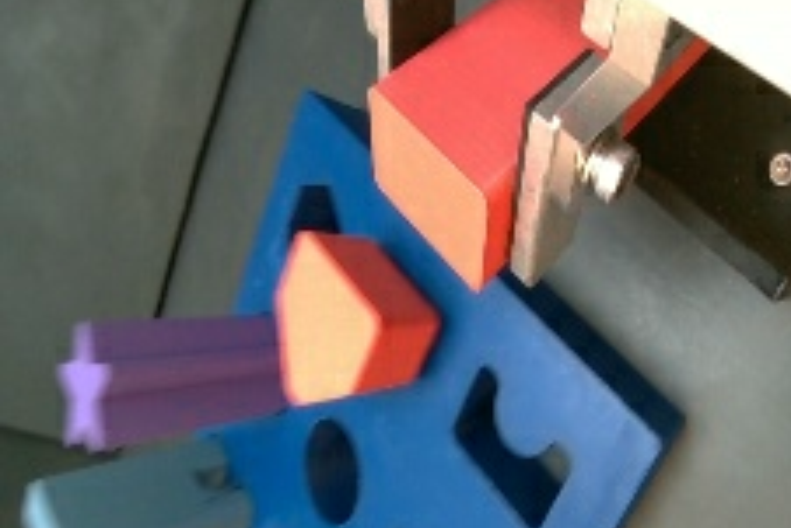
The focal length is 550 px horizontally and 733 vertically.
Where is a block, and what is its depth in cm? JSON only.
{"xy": [351, 323], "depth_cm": 21.6}
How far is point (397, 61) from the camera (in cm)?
14.3
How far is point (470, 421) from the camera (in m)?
0.265
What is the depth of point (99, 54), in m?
0.400
